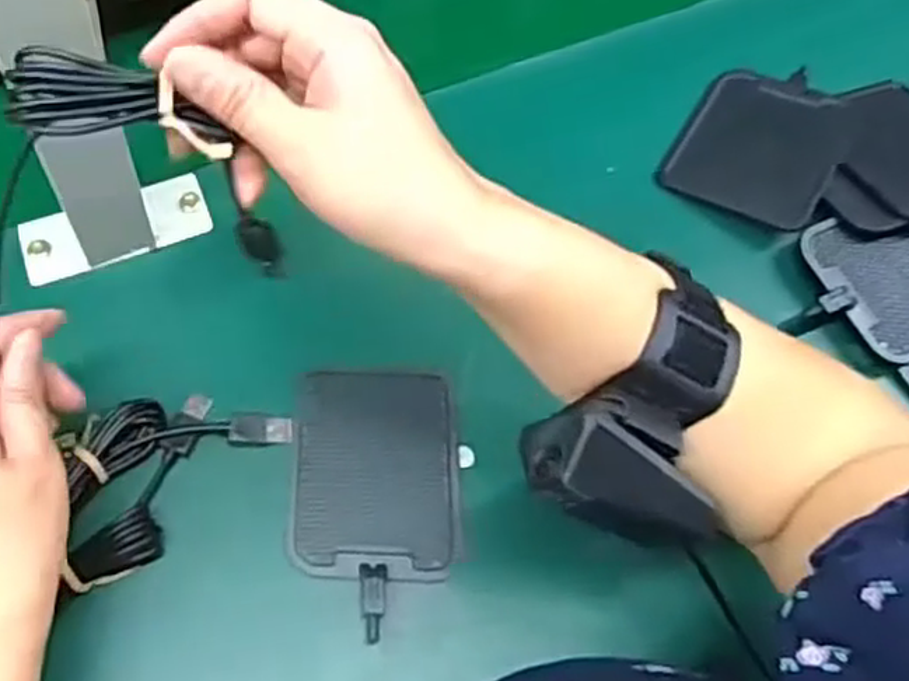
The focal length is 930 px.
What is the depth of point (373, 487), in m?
0.438
